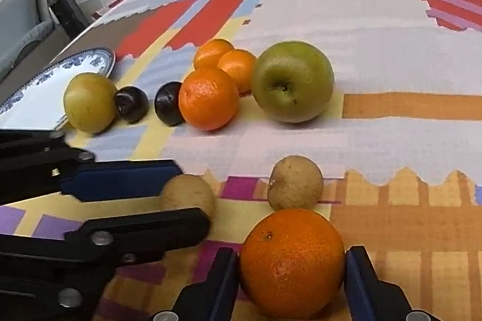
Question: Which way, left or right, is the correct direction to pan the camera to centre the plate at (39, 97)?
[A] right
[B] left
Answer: B

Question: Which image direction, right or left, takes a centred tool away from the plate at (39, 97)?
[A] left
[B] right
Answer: B

